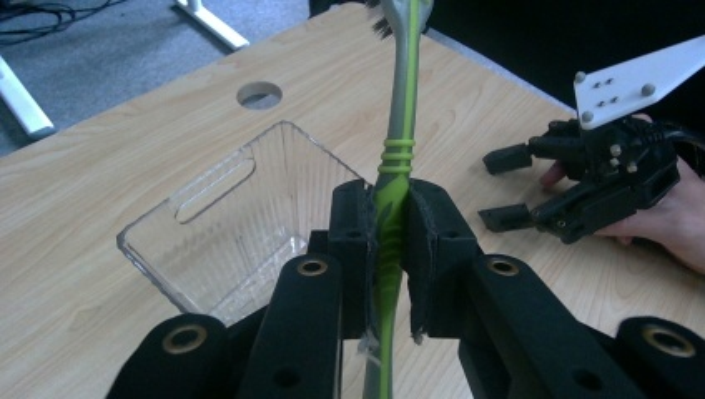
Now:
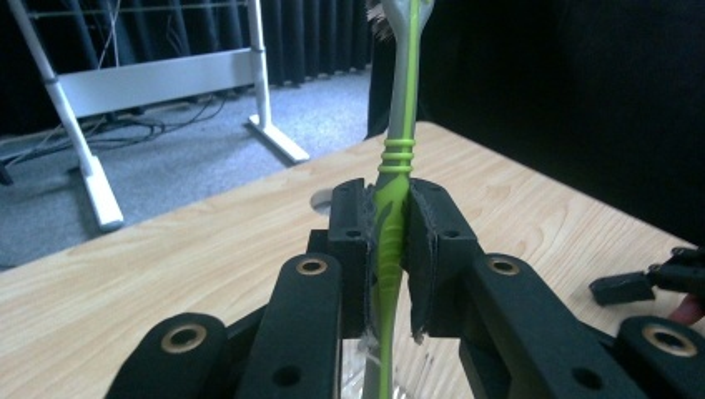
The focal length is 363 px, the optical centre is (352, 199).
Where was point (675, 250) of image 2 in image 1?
[551, 123]
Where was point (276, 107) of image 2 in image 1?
out of view
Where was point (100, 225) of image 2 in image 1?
[29, 133]
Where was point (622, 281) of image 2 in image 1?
[508, 152]
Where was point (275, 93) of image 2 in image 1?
out of view
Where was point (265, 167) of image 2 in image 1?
[202, 57]
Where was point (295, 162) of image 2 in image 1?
[234, 49]
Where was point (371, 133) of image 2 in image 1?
[314, 12]
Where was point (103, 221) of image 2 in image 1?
[32, 129]
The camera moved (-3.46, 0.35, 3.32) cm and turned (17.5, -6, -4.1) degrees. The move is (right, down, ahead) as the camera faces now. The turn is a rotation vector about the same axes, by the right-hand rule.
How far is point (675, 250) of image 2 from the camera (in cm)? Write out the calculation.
In image 1: (551, 123)
Lens distortion: small
Without the rotation = (551, 123) rotated by (-17.5, 6, 4.1) degrees = (602, 250)
Disparity in x = 602 - 675 = -73 px
Pixels from centre = 602 - 352 = 250 px
Depth = (focal length · move right - pixels from centre · move ahead) / disparity = (363 · (-3.46) - 250 · 3.32) / (-73) = (-1255.98 - 830) / (-73) = -2085.98 / (-73) = 28.6 cm
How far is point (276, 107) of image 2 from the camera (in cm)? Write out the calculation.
In image 1: out of view, so can't triangulate
Depth ≈ 193.6 cm
